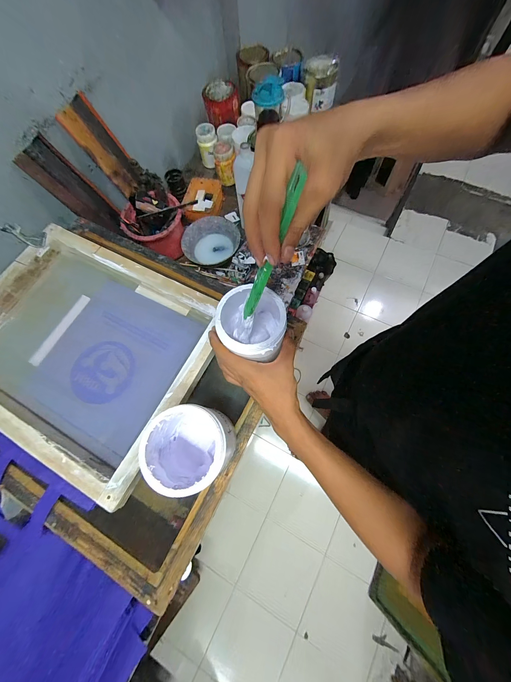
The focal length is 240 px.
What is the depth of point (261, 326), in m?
0.321
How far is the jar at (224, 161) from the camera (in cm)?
75.9
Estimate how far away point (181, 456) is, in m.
0.294
